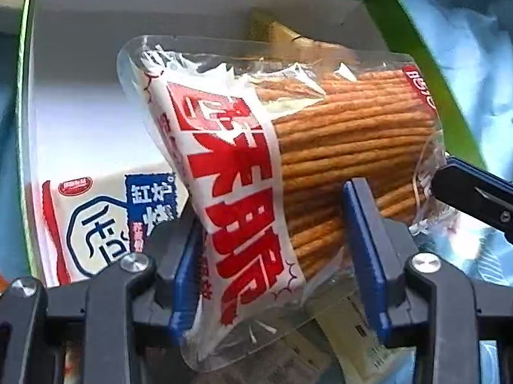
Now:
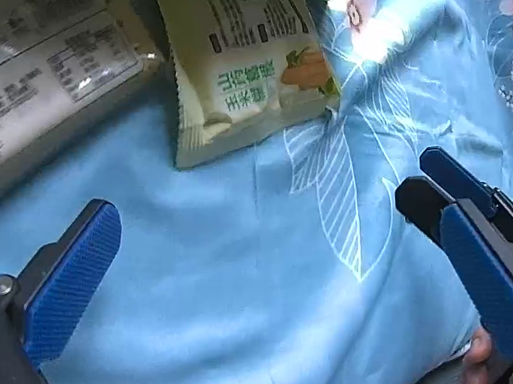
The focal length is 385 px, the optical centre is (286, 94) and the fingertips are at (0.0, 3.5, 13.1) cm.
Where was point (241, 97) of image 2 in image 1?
[383, 356]
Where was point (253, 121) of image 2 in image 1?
[392, 362]
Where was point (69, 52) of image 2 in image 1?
out of view
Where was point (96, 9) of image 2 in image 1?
[279, 349]
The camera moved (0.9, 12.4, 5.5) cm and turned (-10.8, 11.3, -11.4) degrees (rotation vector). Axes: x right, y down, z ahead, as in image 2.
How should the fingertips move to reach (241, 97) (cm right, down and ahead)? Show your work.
Same point in image 1: (383, 356)
Lens distortion: too large to triangulate
Depth by eye ≈ 16.6 cm
Right of the camera = (x - centre x) · depth / focal length = (241 - 286) · 16.6 / 385 = -1.9 cm
Down from the camera = (y - centre y) · depth / focal length = (97 - 94) · 16.6 / 385 = 0.1 cm
Offset = (right, down, depth) - fingertips = (-1.9, 0.1, 16.6) - (0.0, 3.5, 13.1) = (-1.9, -3.4, 3.5) cm
Between the fingers? no
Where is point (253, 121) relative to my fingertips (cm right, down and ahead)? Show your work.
Same point in image 1: (392, 362)
Lens distortion: too large to triangulate
Depth by eye ≈ 17.0 cm
Right of the camera = (x - centre x) · depth / focal length = (253 - 286) · 17.0 / 385 = -1.5 cm
Down from the camera = (y - centre y) · depth / focal length = (121 - 94) · 17.0 / 385 = 1.2 cm
Offset = (right, down, depth) - fingertips = (-1.5, 1.2, 17.0) - (0.0, 3.5, 13.1) = (-1.5, -2.3, 3.9) cm
Between the fingers? no
